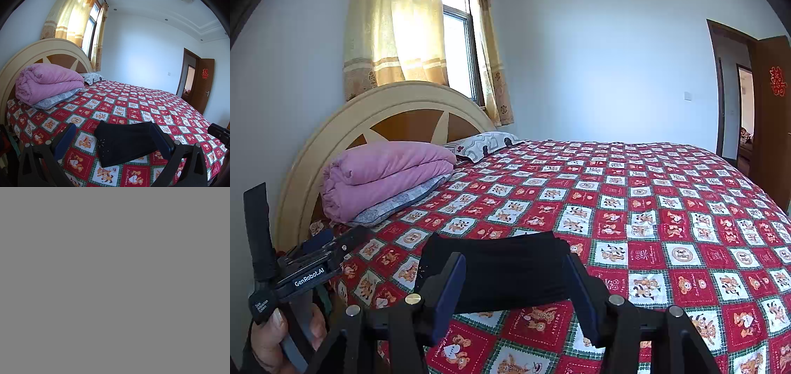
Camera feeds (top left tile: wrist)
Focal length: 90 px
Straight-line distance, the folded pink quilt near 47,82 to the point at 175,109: 1.067 m.
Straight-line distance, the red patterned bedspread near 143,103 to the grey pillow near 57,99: 0.676 m.
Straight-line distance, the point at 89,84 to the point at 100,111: 0.597 m.
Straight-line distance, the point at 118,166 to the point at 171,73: 2.745 m.
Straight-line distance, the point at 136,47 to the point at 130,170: 2.547 m.
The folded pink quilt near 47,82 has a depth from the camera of 0.386 m.
